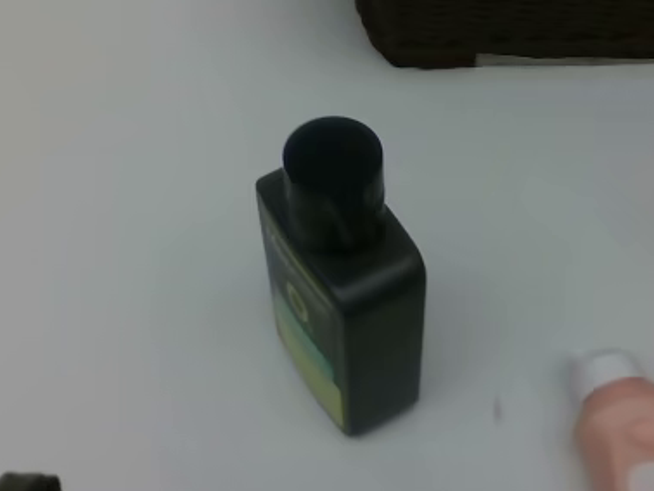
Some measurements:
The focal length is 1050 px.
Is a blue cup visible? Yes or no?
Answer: no
Does this frame include the dark bottle? Yes or no?
Answer: yes
Is the gap between the camera and the spot at x=130, y=408 smaller than 9.5 inches? Yes or no?
Answer: no
From this vantage point, how far off is the spot at x=386, y=294? Write numbers in words.
Answer: fourteen inches
